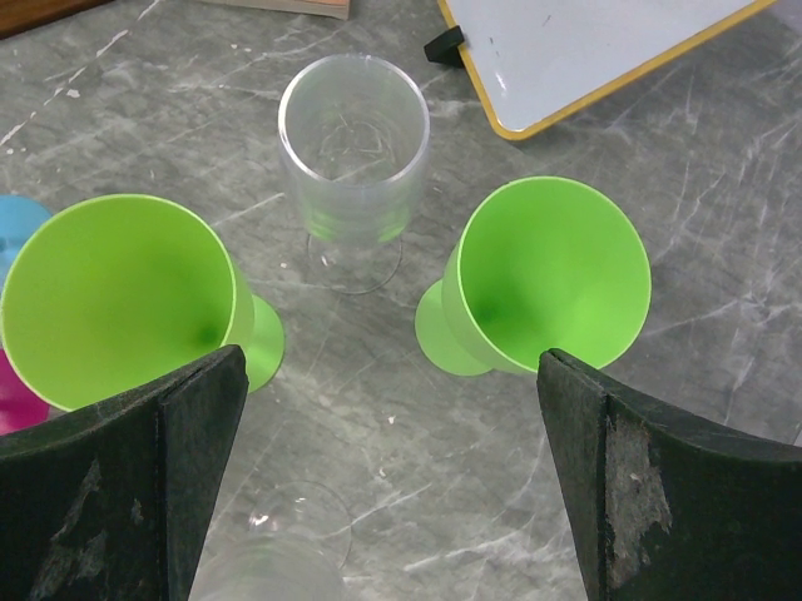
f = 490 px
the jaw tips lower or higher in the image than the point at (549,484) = Higher.
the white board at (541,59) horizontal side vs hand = Right.
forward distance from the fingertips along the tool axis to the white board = 0.271 meters.
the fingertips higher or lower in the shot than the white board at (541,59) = Lower.
